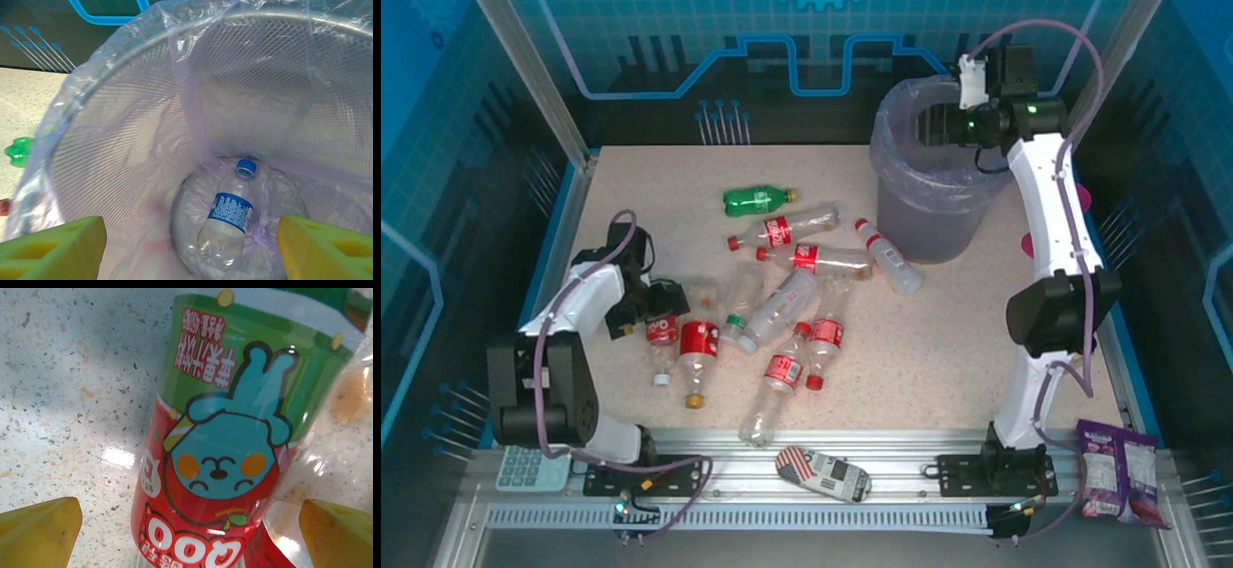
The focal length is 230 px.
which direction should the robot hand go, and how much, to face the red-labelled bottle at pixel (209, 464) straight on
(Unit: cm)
0.7 cm to the right and 2.9 cm up
